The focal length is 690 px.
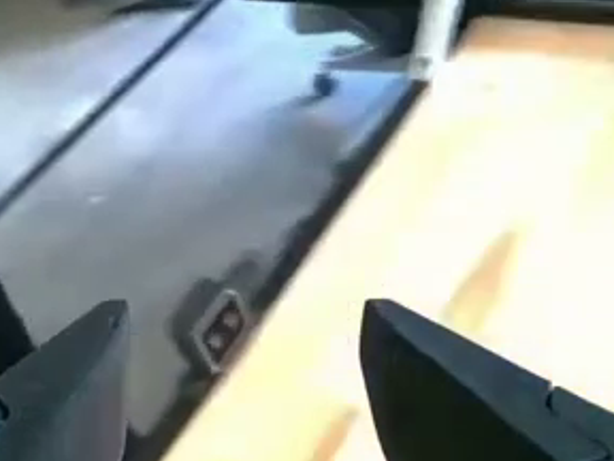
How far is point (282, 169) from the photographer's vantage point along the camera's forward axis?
1.932m

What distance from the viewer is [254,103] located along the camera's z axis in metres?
2.183

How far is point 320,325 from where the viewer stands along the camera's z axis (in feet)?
1.596

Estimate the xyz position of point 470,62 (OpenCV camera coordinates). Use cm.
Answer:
(14.5, -15.3, 65.7)

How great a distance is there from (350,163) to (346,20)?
0.269 m

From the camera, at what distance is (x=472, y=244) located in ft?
1.678

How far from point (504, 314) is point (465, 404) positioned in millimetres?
405

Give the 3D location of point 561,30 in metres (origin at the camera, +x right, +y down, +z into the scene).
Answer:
(0.225, -0.180, 0.660)

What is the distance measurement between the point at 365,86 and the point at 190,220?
2.253ft

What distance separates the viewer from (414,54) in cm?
66.5

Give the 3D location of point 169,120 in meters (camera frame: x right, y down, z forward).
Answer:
(-0.453, -0.360, 2.213)

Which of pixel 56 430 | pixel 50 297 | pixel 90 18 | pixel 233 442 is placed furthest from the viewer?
pixel 90 18

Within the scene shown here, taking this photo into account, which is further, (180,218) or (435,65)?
(180,218)

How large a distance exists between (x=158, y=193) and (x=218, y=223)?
25.1cm

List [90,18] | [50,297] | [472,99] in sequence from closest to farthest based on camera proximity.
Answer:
[472,99], [50,297], [90,18]

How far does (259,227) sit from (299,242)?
1.248 m

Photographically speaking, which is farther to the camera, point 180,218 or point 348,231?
point 180,218

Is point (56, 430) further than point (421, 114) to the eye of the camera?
No

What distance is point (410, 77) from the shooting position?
65.9cm

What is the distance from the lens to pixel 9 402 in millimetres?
68

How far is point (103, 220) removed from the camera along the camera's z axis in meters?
1.928

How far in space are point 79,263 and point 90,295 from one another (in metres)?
0.132

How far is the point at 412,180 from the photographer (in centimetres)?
56.6
